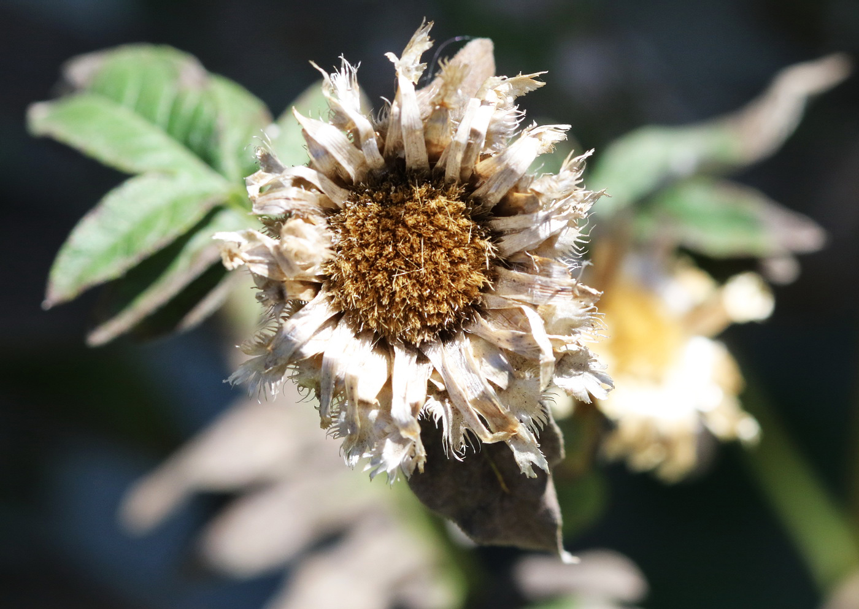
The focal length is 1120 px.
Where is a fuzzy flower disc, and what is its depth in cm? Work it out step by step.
Location: (408, 257)
Edge pixels: (360, 189), (458, 328)
Apparent size = sqrt((458 - 360)^2 + (328 - 189)^2) = 170 px
Physical size: about 1.3 cm
Depth = focal length * physical size / apparent size = 1120 * 1.3 / 170 = 8.6 cm
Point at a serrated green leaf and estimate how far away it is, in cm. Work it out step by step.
Location: (150, 145)
Edge pixels: (103, 336), (183, 55)
Apparent size = sqrt((183 - 103)^2 + (336 - 55)^2) = 292 px
Physical size: about 2.8 cm
Depth = focal length * physical size / apparent size = 1120 * 2.8 / 292 = 10.7 cm
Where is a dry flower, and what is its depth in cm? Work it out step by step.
Location: (423, 267)
Edge pixels: (416, 34), (423, 467)
Apparent size = sqrt((423 - 416)^2 + (467 - 34)^2) = 433 px
Physical size: about 3.4 cm
Depth = focal length * physical size / apparent size = 1120 * 3.4 / 433 = 8.8 cm
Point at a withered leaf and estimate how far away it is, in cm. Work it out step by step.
Location: (493, 491)
Edge pixels: (424, 467), (560, 517)
Apparent size = sqrt((560 - 424)^2 + (517 - 467)^2) = 145 px
Physical size: about 1.2 cm
Depth = focal length * physical size / apparent size = 1120 * 1.2 / 145 = 9.3 cm
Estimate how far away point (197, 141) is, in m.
0.11
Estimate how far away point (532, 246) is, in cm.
8.8
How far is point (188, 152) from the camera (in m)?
0.11
